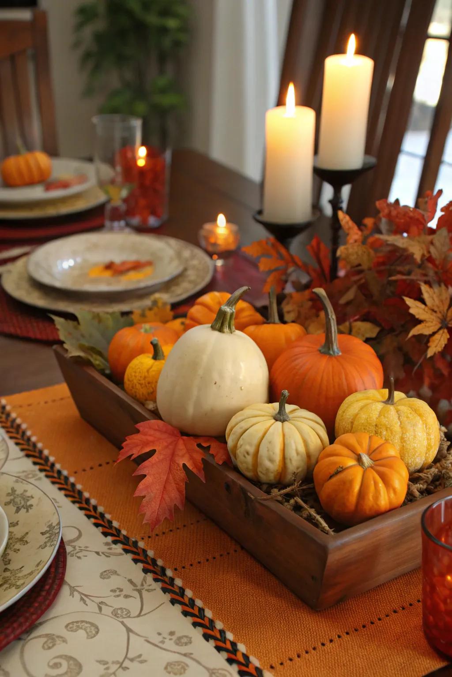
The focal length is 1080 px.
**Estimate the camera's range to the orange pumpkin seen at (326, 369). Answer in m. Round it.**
1.13 m.

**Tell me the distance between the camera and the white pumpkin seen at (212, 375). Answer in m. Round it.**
1.11 m.

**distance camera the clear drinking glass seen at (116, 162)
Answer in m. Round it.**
1.78 m.

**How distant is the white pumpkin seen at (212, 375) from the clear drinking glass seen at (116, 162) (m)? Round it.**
0.76 m.

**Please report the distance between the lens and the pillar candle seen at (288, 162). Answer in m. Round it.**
1.34 m.

